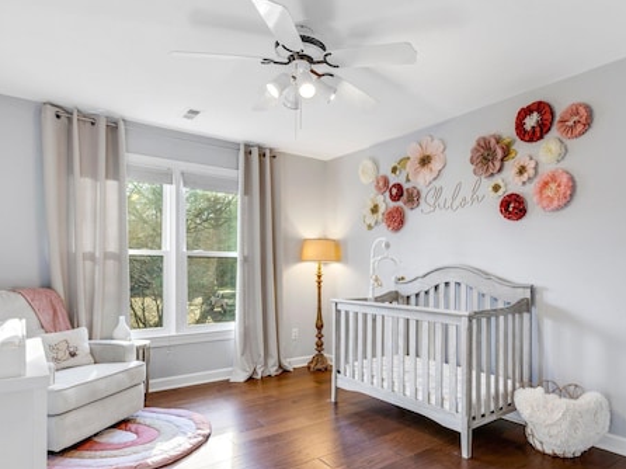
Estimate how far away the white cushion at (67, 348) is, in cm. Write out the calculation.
Edge pixels: (46, 353), (89, 345)
True span ≈ 28.5 cm
Apparent span = √((89 − 46)² + (353 − 345)²) = 44 px
Focal length ≈ 430 px
Depth = focal length × true span / apparent span = 430 × 28.5 / 44 = 278.5 cm
